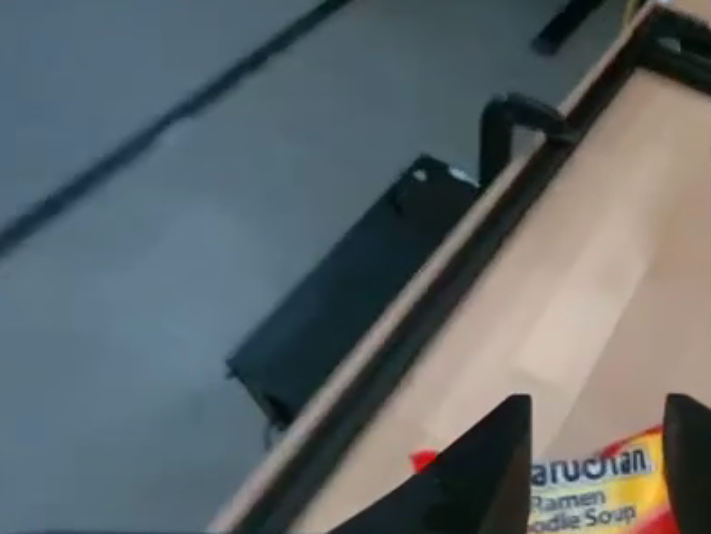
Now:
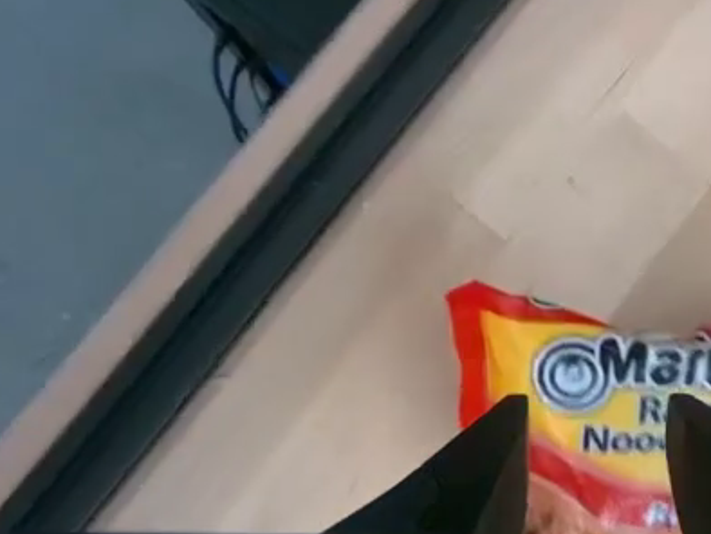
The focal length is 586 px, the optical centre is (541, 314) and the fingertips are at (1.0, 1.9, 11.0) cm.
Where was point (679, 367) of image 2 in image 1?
[546, 473]
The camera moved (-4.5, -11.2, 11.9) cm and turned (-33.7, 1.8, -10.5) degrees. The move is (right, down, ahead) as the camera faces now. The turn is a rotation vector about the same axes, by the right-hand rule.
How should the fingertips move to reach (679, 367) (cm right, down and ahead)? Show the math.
Same point in image 1: (546, 473)
Lens distortion: small
With the camera's turn undone = (546, 473) rotated by (33.7, -1.8, 10.5) degrees = (530, 116)
Parallax in y = 116 - 367 = -251 px
Pixels from centre = 116 - 314 = -198 px
Depth = (focal length × move down - pixels from centre × move ahead) / parallax = (586 × (-11.2) - (-198) × 11.9) / (-251) = (-6563.2 - (-2356.2)) / (-251) = -4207 / (-251) = 16.8 cm
Right of the camera = (x - centre x) × depth / focal length = (679 - 541) × 16.8 / 586 = 4.0 cm
Down from the camera = (y - centre y) × depth / focal length = (367 - 314) × 16.8 / 586 = 1.5 cm
From the fingertips = (right, down, depth) - fingertips = (4.0, 1.5, 16.8) - (1.0, 1.9, 11.0) = (3.0, -0.4, 5.8) cm
Between the fingers? no
